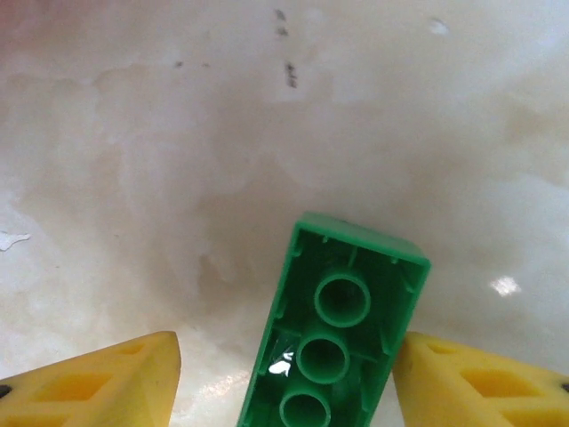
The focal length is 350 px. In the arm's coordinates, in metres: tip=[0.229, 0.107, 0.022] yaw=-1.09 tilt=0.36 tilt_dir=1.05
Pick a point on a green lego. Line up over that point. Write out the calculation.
Green lego: at (352, 279)
Spot straight below the gripper: (287, 347)
Gap right in the image ≈ 0.016 m
Gap up in the image ≈ 0.023 m
Image right, in the arm's axes = (cos(yaw), sin(yaw)) = (cos(-1.09), sin(-1.09)) = (0.462, -0.887)
Image up, in the arm's axes = (-sin(yaw), cos(yaw)) = (0.887, 0.462)
Move = gap right × image right + gap up × image up = 0.016 × (0.462, -0.887) + 0.023 × (0.887, 0.462) = (0.028, -0.004) m
New position = tip + move = (0.229, 0.107) + (0.028, -0.004) = (0.257, 0.103) m
Distance to move = √(0.028² + (-0.004)²) = 0.028 m
Lined up before the move (within 0.02 m)? 0.028 ≥ 0.02, so no
